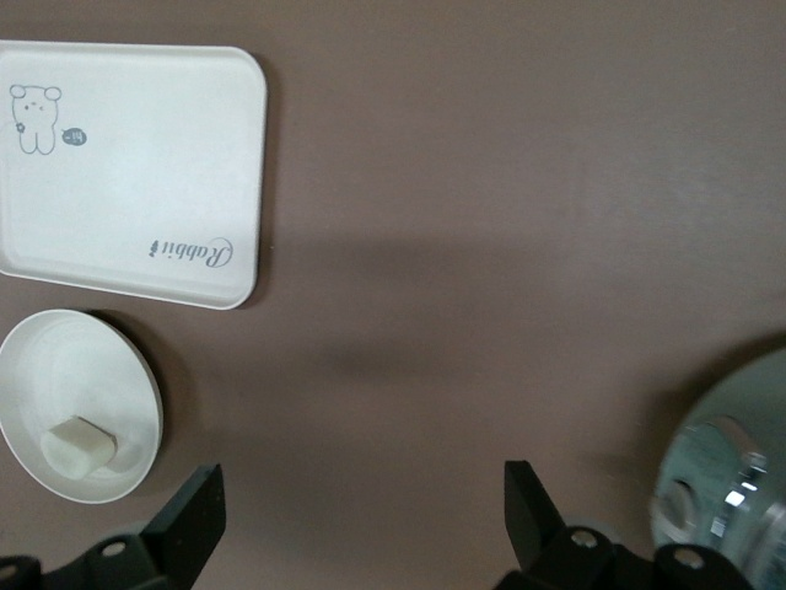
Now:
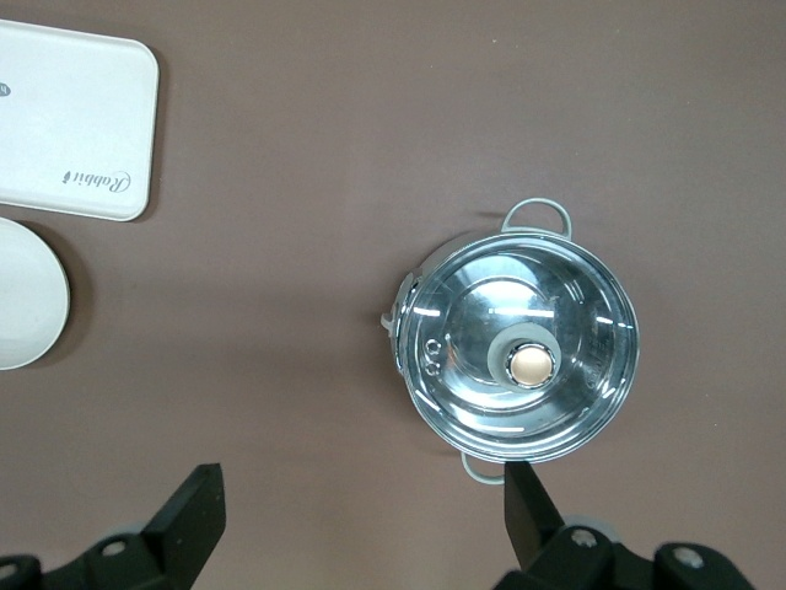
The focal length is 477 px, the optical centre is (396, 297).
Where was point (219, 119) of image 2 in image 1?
[355, 154]
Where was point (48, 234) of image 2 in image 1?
[135, 327]
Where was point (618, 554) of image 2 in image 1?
on the gripper
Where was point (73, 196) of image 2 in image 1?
[162, 274]
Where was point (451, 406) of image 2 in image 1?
out of view
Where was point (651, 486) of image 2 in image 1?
out of view
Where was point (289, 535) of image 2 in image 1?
out of view
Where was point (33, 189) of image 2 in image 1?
[115, 266]
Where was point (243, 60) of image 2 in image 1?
[392, 58]
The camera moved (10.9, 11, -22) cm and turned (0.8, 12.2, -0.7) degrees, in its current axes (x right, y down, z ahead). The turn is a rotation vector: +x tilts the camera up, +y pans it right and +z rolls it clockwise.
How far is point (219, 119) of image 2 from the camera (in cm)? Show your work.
In image 1: (355, 154)
Lens distortion: small
With the camera's turn undone = (355, 154) rotated by (-0.8, -12.2, 0.7) degrees = (251, 154)
Shift in y = 154 − 119 = 35 px
Pixels from centre = 154 − 297 = -143 px
Depth = (focal length × move down − pixels from centre × move ahead) / shift = (477 × 11 − (-143) × (-22)) / 35 = (5247 − 3146) / 35 = 2101 / 35 = 60.0 cm
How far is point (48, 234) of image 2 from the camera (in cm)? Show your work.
In image 1: (135, 327)
Lens distortion: small
With the camera's turn undone = (135, 327) rotated by (-0.8, -12.2, 0.7) degrees = (-18, 335)
Shift in y = 335 − 234 = 101 px
Pixels from centre = 335 − 297 = 38 px
Depth = (focal length × move down − pixels from centre × move ahead) / shift = (477 × 11 − 38 × (-22)) / 101 = (5247 − (-836)) / 101 = 6083 / 101 = 60.2 cm
